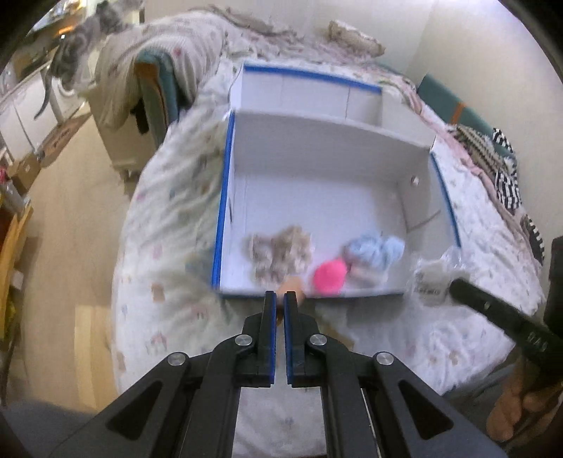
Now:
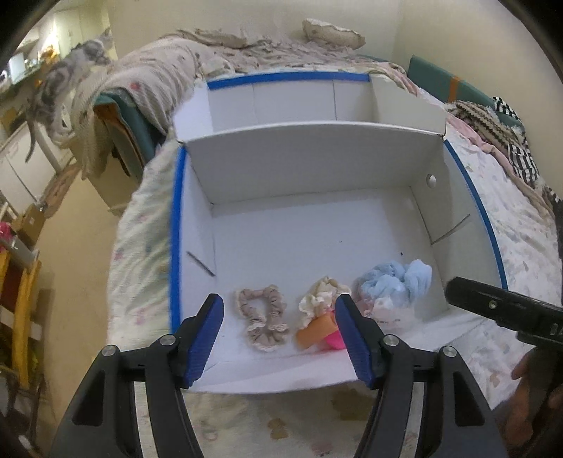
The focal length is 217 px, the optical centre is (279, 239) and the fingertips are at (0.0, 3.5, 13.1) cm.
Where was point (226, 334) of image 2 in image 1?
[235, 271]
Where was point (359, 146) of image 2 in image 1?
[362, 143]
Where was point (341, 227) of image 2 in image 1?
[338, 202]
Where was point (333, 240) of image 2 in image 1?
[330, 211]
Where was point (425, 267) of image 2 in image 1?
[400, 242]
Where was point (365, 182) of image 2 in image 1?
[361, 172]
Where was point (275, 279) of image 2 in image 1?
[281, 232]
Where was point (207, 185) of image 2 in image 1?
[238, 149]
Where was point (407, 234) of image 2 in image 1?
[389, 219]
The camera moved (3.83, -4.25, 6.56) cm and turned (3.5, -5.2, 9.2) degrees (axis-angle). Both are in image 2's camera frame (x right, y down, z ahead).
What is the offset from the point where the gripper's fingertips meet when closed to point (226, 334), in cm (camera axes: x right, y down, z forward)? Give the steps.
Same point in image 1: (235, 271)
Lens distortion: too large to triangulate
Depth ~ 23.6 cm
Right of the camera ~ -6.3 cm
Down from the camera ~ 11.3 cm
Offset = (right, down, depth) - fingertips = (-6.3, 11.3, 23.6) - (0.0, 3.5, 13.1) = (-6.3, 7.8, 10.5) cm
If I closed now, would that point be between the fingertips? no
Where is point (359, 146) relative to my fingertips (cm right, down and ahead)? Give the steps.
Same point in image 1: (362, 143)
Lens distortion: too large to triangulate
Depth ~ 23.3 cm
Right of the camera ~ 9.7 cm
Down from the camera ~ -11.3 cm
Offset = (right, down, depth) - fingertips = (9.7, -11.3, 23.3) - (0.0, 3.5, 13.1) = (9.7, -14.8, 10.2) cm
If I closed now, would that point be between the fingertips? no
